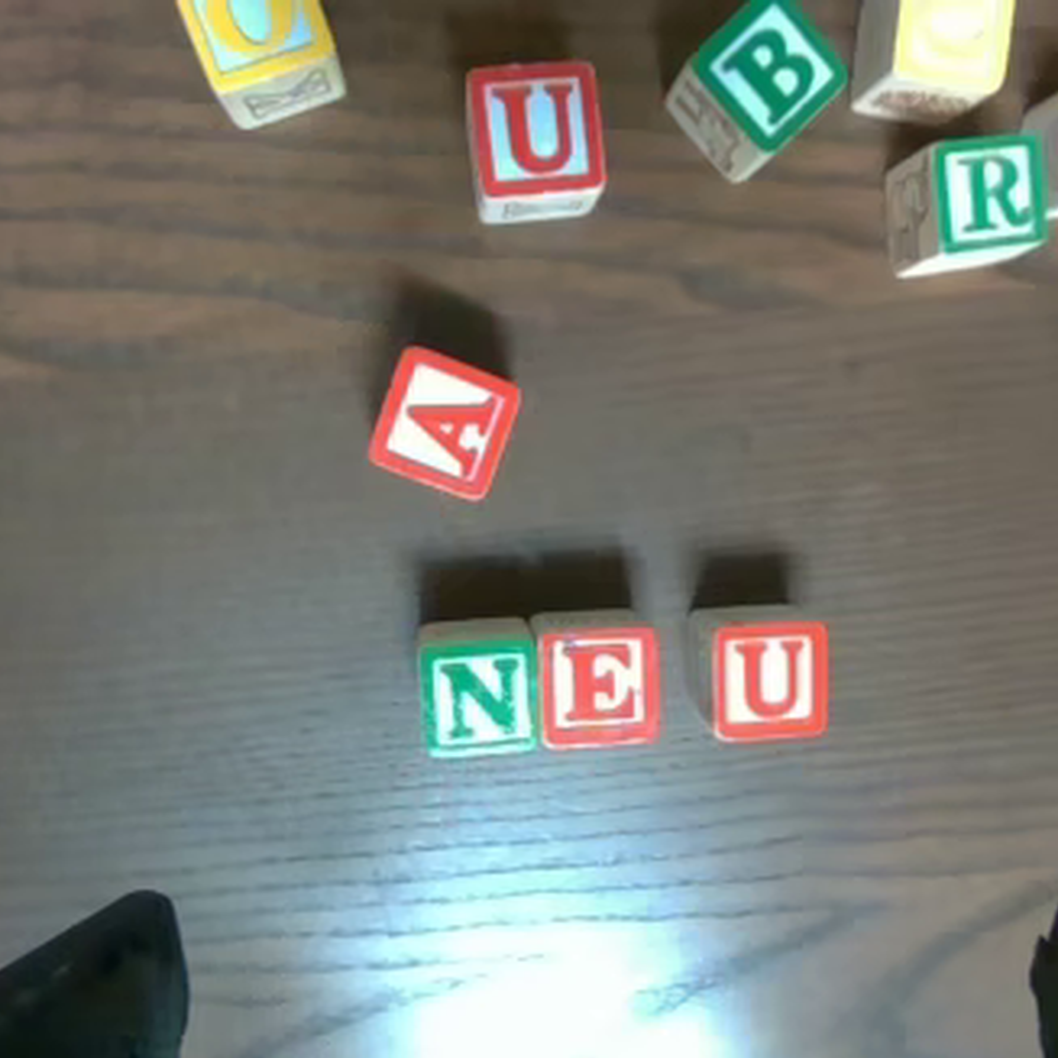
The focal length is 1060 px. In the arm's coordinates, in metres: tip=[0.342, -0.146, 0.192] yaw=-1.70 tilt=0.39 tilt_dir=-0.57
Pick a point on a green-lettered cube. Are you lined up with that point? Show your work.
Green-lettered cube: pixel (477, 658)
Spot straight below the gripper: (480, 647)
Gap right in the image ≈ -0.001 m
Gap up in the image ≈ -0.003 m
Image right, in the arm's axes = (cos(yaw), sin(yaw)) = (cos(-1.70), sin(-1.70)) = (-0.129, -0.992)
Image up, in the arm's axes = (-sin(yaw), cos(yaw)) = (0.992, -0.129)
Move = gap right × image right + gap up × image up = -0.001 × (-0.129, -0.992) + (-0.003) × (0.992, -0.129) = (-0.003, 0.001) m
Target = tip + move = (0.342, -0.146) + (-0.003, 0.001) = (0.339, -0.145) m
Distance to move = √((-0.003)² + 0.001²) = 0.003 m
Lined up (within 0.02 m)? 0.003 < 0.02, so yes
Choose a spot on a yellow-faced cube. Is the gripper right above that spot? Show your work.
Yellow-faced cube: pixel (247, 59)
Spot straight below the gripper: (480, 647)
Gap right in the image ≈ -0.052 m
Gap up in the image ≈ 0.135 m
Image right, in the arm's axes = (cos(yaw), sin(yaw)) = (cos(-1.70), sin(-1.70)) = (-0.129, -0.992)
Image up, in the arm's axes = (-sin(yaw), cos(yaw)) = (0.992, -0.129)
Move = gap right × image right + gap up × image up = -0.052 × (-0.129, -0.992) + 0.135 × (0.992, -0.129) = (0.141, 0.034) m
Target = tip + move = (0.342, -0.146) + (0.141, 0.034) = (0.483, -0.112) m
Distance to move = √(0.141² + 0.034²) = 0.145 m
Lined up (within 0.02 m)? 0.145 ≥ 0.02, so no
